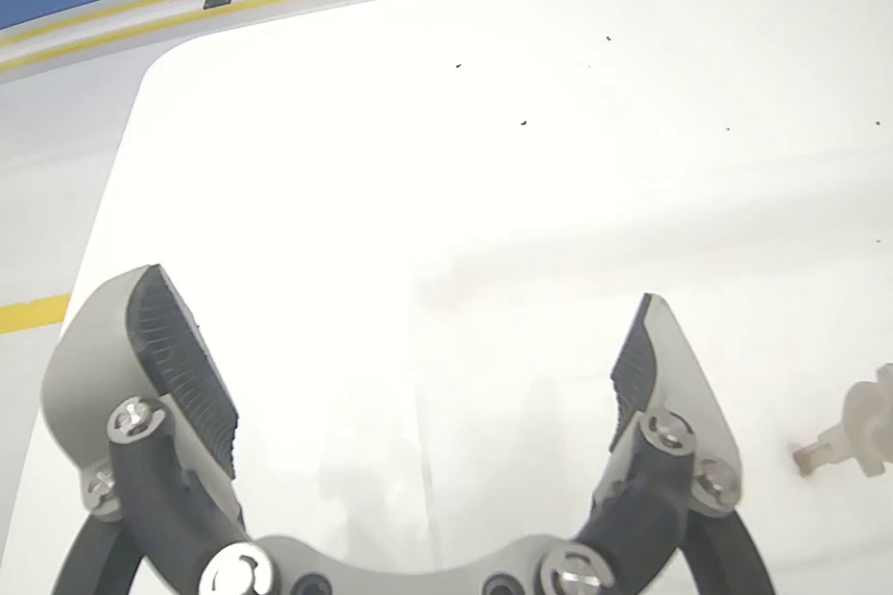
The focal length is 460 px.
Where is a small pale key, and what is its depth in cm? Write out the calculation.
Pixel: (866, 429)
Endpoints: (842, 408), (883, 473)
Size in the image = sqrt((883 - 842)**2 + (473 - 408)**2) = 77 px
Physical size ~ 2.2 cm
Distance = focal length * physical size / size in the image = 460 * 2.2 / 77 = 13.1 cm
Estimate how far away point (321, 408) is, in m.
0.191
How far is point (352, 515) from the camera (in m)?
0.168
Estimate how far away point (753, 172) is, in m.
0.235
